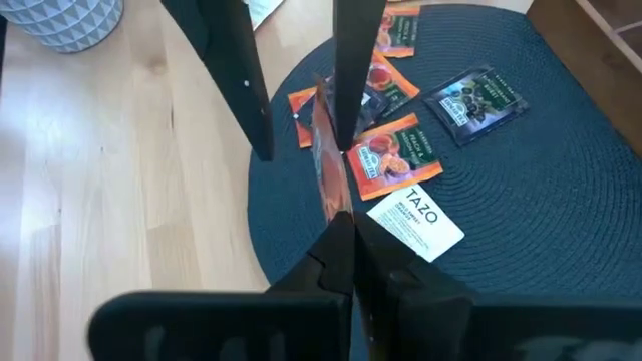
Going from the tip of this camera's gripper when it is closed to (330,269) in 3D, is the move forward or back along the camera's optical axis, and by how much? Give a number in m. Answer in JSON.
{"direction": "back", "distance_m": 0.043}

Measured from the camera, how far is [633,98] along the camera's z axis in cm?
26.2

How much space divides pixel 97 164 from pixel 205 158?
128mm

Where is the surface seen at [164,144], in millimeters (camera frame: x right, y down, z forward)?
(-170, -39, 352)

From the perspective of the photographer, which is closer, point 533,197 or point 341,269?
point 341,269

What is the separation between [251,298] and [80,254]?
0.369 m

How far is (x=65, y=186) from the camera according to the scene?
1.153ft

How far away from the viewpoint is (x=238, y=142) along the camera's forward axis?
13.26 inches

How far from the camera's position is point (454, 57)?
0.334 meters

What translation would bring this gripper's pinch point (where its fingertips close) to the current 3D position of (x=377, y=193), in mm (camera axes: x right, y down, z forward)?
(41, -7, 180)

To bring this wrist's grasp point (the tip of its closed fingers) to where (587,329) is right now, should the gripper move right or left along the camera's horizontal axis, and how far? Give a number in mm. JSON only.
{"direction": "right", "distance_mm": 19}

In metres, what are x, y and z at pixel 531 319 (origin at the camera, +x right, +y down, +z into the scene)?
(0.023, 0.015, 0.035)

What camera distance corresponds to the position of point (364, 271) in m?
0.087

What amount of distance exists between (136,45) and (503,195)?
45.8 centimetres

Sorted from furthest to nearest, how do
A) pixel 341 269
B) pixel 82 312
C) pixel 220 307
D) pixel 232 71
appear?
1. pixel 82 312
2. pixel 232 71
3. pixel 341 269
4. pixel 220 307

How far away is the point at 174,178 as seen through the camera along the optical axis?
0.333 meters

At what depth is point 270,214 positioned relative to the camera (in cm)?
30.1

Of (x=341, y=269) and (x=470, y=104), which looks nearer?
(x=341, y=269)

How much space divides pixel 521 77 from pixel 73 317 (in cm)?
47.9

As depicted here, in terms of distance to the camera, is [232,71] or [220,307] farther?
[232,71]

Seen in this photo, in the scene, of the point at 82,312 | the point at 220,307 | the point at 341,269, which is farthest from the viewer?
the point at 82,312

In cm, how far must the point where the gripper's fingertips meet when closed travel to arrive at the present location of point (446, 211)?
19.3

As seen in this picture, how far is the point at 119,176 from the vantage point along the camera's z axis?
345mm

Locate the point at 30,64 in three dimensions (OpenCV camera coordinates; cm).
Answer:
(-39.1, -15.7, 43.4)

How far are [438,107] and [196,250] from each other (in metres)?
0.267

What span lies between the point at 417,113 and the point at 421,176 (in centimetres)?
6.8

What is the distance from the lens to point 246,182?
31.8 cm
